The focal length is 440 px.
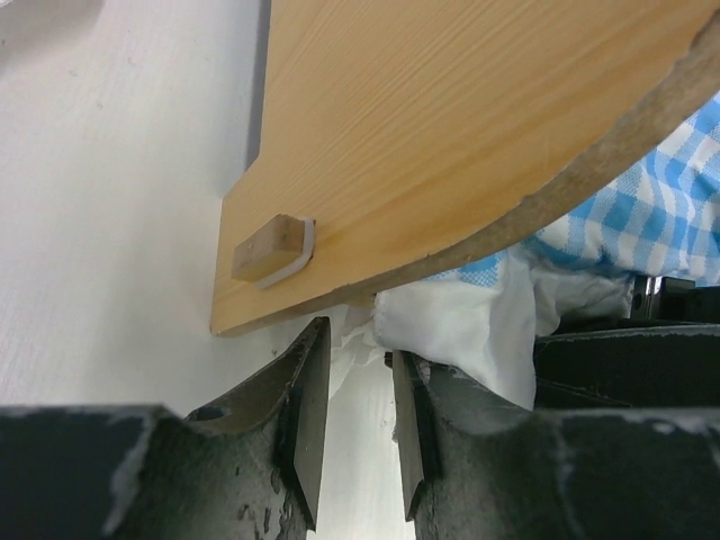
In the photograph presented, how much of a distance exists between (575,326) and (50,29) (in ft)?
0.753

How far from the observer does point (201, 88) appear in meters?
0.202

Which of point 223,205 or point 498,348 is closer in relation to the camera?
point 498,348

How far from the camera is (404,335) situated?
0.100m

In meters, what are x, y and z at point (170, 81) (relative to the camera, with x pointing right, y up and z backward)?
(-0.088, 0.084, -0.195)

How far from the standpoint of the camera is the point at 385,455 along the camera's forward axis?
0.214 metres

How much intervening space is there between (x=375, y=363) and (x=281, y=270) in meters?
0.117

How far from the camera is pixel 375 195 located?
0.089 m

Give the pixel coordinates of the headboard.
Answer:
(473, 135)

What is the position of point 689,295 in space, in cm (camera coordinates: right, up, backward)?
(9.6, -0.8, -12.9)

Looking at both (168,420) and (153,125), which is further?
(153,125)

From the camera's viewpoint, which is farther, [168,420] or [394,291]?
[394,291]

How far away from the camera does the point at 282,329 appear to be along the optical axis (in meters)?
0.199

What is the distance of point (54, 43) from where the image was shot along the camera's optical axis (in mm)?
172

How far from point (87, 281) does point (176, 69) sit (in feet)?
0.340

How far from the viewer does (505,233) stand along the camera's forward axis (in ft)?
0.215

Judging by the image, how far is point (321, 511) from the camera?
0.191m

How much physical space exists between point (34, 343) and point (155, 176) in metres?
0.077
